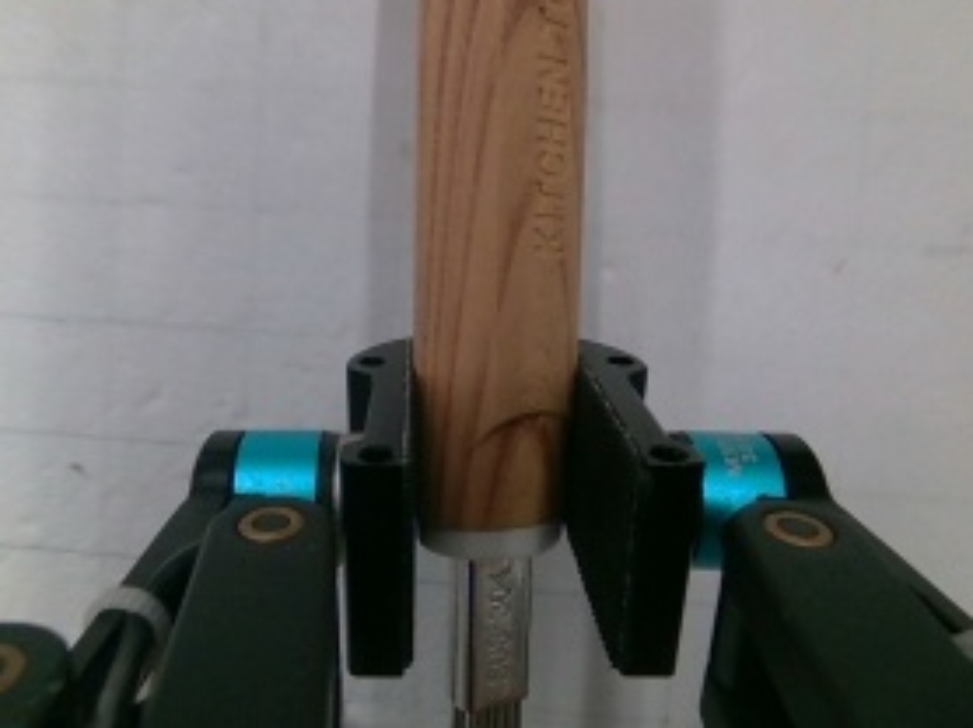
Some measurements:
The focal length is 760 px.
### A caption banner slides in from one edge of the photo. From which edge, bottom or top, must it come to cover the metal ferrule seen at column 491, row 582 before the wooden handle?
bottom

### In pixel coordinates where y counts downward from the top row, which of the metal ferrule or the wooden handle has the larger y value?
the metal ferrule

